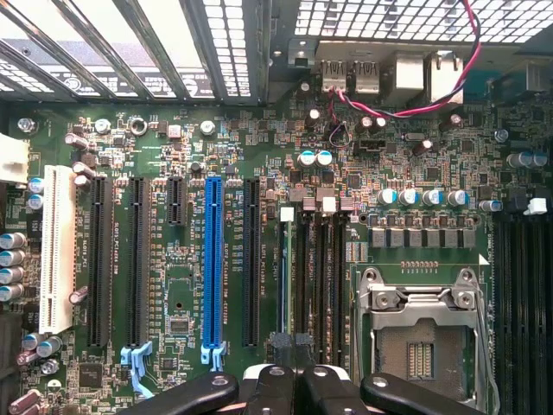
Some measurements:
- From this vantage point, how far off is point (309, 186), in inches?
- 7.7 inches or so.
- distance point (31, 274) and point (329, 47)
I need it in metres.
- The distance is about 0.200 metres.
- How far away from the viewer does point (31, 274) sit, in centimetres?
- Looks like 18.6 centimetres.
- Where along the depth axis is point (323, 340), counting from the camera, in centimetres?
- Close to 18.9 centimetres.
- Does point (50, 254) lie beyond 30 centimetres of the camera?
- No
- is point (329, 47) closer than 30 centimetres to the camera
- Yes
